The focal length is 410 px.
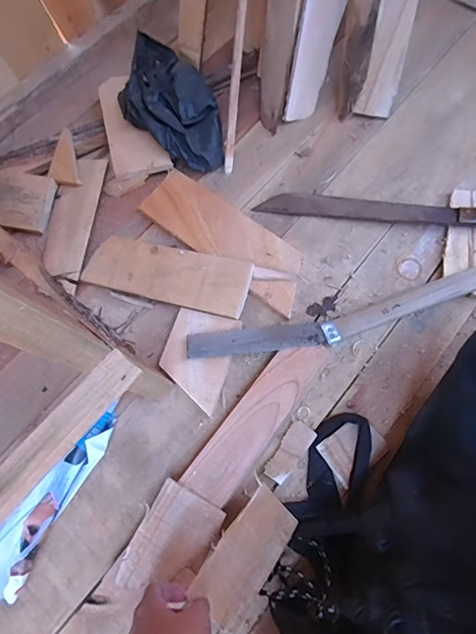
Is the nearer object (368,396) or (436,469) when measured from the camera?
(436,469)

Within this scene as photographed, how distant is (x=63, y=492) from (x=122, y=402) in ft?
0.431

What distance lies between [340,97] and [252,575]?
73.7 cm

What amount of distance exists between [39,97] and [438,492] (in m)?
0.884

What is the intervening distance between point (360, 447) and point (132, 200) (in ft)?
1.702

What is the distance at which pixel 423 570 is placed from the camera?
0.357m

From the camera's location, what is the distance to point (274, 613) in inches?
17.21

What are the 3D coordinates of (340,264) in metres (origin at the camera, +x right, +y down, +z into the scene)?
(0.156, -0.080, 0.625)

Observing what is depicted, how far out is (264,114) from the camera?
733mm

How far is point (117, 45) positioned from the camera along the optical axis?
0.828 metres

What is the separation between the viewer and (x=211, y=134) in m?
0.670

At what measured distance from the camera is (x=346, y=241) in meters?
0.638

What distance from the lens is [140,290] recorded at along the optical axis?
0.615m

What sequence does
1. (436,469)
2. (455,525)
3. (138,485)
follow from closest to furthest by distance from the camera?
(455,525), (436,469), (138,485)

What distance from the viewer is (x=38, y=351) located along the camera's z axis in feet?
1.026

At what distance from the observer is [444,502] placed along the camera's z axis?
388mm

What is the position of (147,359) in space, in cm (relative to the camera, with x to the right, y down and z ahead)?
(-13.1, 6.1, 59.8)

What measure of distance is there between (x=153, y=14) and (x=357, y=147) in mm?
523

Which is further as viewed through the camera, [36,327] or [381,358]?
[381,358]

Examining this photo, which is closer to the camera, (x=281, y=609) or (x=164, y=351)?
(x=281, y=609)

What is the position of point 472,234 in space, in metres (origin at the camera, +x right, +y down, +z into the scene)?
(0.345, -0.121, 0.606)

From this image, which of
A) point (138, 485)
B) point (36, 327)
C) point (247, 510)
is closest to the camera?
point (36, 327)

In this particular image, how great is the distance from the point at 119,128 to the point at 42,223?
20.5 centimetres
